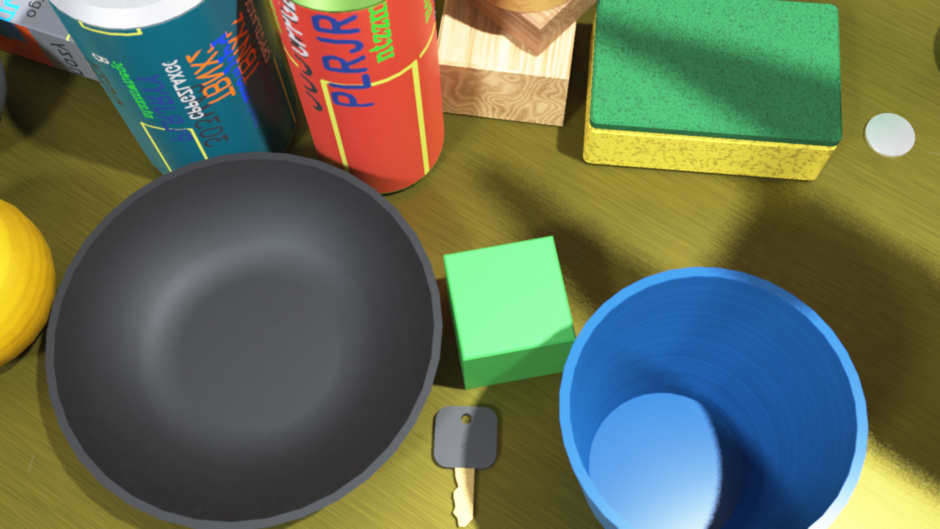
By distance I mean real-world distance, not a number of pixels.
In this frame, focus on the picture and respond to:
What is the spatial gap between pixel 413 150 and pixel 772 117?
13.7 centimetres

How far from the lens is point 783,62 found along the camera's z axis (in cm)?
41.8

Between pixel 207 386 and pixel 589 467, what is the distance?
0.478ft

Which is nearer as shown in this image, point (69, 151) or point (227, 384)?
point (227, 384)

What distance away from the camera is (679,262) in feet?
1.401

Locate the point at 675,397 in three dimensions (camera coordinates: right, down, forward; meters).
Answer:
(0.077, 0.049, 0.403)

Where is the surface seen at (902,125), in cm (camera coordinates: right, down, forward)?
(17.8, -5.7, 44.6)

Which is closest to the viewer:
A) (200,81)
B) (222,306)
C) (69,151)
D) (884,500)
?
(200,81)

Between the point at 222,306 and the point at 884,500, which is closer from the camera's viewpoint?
the point at 884,500

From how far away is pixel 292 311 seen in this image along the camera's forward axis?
418 mm

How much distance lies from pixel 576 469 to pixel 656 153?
0.542 ft

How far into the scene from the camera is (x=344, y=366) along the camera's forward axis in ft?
1.342

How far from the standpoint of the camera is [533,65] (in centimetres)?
41.5

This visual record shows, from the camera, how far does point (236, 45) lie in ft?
1.201

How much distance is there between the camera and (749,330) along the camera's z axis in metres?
0.347

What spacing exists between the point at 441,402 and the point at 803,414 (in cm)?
13.3

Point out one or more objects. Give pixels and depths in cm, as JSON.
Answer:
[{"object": "sponge", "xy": [714, 86], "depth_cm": 41.5}, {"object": "coin", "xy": [889, 135], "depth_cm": 44.4}]

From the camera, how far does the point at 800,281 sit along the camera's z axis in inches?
16.67
